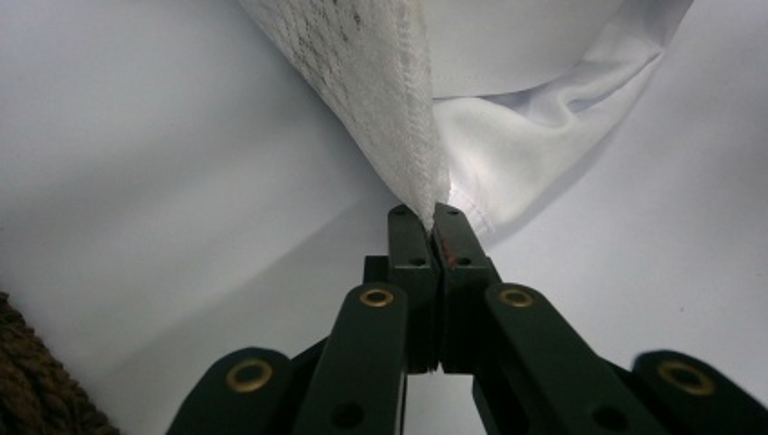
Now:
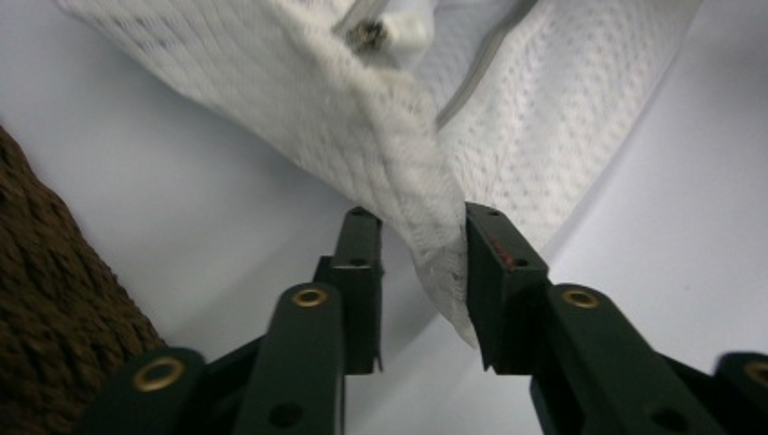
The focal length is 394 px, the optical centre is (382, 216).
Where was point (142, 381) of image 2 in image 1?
on the gripper
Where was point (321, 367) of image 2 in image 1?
on the gripper
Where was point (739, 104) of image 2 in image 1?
[728, 116]
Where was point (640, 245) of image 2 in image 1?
[635, 262]
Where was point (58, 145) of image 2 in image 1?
out of view
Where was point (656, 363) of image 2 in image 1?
on the gripper
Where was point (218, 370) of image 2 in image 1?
on the gripper
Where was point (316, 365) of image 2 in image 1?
on the gripper
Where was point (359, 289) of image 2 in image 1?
on the gripper
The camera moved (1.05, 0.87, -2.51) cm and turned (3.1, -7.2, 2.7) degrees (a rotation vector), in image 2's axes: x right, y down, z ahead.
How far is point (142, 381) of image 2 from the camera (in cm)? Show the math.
In image 1: it moves with the camera, so can't triangulate
Depth ≈ 5.3 cm
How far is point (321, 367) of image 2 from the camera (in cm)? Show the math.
In image 1: it moves with the camera, so can't triangulate
Depth ≈ 5.3 cm
